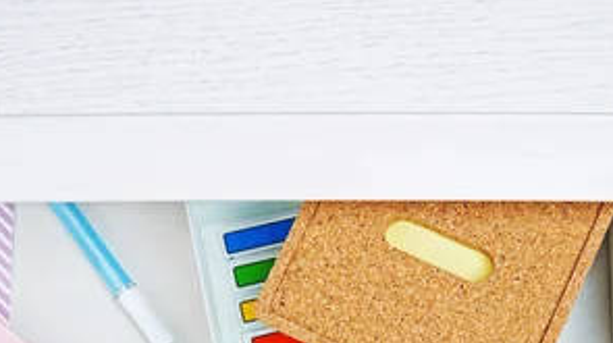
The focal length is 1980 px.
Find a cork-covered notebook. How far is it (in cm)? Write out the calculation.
Location: (437, 294)
Edges: (267, 285), (574, 298)
Size in pixels = sqrt((574 - 267)**2 + (298 - 285)**2) = 307 px
Physical size ~ 11.5 cm
Depth = focal length * physical size / size in pixels = 1980 * 11.5 / 307 = 74.2 cm
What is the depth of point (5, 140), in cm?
69.5
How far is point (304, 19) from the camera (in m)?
0.685
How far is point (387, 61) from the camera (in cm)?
68.7
